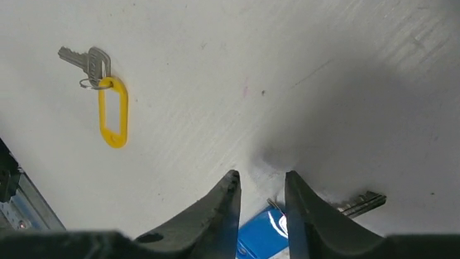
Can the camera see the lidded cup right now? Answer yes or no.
No
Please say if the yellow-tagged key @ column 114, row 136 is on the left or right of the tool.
Left
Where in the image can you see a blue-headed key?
column 258, row 237
